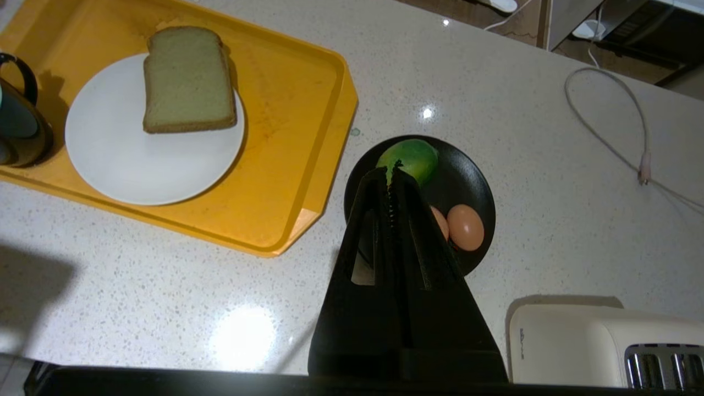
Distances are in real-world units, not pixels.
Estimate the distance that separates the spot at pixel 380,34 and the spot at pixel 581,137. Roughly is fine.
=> ~349 millimetres
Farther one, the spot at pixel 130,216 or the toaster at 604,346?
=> The spot at pixel 130,216, by depth.
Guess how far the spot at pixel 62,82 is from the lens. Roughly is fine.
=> Estimated at 447 millimetres.
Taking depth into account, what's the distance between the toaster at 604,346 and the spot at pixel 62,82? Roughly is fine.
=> approx 666 millimetres
